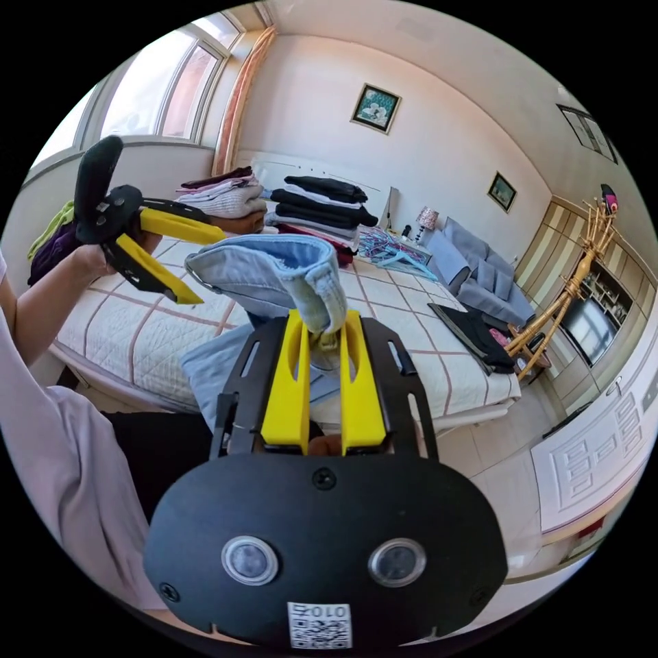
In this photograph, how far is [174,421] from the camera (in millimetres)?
273

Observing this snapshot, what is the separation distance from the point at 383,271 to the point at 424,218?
1938mm

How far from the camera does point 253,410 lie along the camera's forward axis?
66mm

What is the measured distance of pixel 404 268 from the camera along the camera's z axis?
1051 mm

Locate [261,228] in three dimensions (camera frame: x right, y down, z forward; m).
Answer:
(-0.339, -0.534, 0.838)

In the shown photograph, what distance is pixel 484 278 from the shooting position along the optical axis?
7.516 feet

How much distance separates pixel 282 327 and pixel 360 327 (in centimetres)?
4.2

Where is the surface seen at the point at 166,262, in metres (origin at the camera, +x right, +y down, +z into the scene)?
(-0.547, -0.244, 0.477)

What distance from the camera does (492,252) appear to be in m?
2.299

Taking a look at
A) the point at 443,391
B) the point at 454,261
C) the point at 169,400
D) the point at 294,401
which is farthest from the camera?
the point at 454,261

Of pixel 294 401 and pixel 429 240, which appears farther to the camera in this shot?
pixel 429 240

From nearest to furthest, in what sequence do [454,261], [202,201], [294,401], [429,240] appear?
[294,401]
[202,201]
[454,261]
[429,240]

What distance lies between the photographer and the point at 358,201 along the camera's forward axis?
607 millimetres

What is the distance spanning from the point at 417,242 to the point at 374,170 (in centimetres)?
113.4

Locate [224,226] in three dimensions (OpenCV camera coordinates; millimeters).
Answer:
(-436, -453, 652)

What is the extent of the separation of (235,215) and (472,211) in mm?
3204

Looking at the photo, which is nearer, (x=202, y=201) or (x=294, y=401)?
(x=294, y=401)

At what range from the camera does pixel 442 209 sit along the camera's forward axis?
2.099 meters

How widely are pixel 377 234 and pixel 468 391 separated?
43.96 inches

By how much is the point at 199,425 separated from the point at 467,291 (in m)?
2.560

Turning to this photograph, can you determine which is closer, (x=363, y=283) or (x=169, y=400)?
(x=169, y=400)

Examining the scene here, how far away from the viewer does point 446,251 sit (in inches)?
76.54

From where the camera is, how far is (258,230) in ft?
2.680
